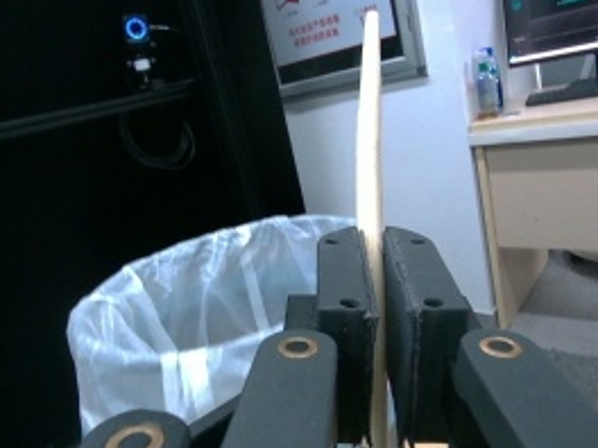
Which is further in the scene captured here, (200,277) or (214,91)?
(214,91)

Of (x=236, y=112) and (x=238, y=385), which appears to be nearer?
(x=238, y=385)

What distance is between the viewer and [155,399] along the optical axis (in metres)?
0.27

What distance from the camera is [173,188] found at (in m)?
1.67

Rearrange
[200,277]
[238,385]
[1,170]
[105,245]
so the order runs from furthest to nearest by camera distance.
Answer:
[105,245] > [1,170] > [200,277] > [238,385]

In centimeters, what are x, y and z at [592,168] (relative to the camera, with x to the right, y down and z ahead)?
(80.8, -15.3, 130.6)

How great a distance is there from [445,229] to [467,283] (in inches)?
8.44

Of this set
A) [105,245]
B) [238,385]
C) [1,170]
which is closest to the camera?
[238,385]

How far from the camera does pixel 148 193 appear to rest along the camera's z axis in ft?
5.27

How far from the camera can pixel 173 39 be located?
161.0 centimetres

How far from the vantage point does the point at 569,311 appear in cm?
166.2

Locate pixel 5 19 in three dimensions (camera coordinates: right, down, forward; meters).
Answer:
(-0.732, -0.513, 1.288)

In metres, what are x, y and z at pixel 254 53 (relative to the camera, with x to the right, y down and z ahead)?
(-0.141, -0.559, 1.637)

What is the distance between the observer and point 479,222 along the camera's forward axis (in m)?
1.57

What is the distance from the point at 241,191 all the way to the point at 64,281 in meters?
0.62

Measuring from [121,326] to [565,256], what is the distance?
2089 millimetres

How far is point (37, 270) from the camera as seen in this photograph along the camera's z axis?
1.37 meters

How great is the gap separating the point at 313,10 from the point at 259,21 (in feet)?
0.60

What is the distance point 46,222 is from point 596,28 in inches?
68.63

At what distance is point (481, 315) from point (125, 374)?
5.286 feet

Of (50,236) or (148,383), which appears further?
(50,236)

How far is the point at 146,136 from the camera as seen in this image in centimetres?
160.0

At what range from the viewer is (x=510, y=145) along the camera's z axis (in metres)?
1.43
